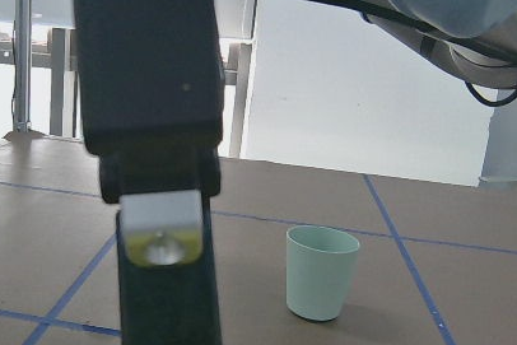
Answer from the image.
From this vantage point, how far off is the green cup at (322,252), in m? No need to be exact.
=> 0.60 m.
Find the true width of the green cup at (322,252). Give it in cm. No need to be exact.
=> 7 cm.
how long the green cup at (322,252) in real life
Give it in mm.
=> 101 mm.
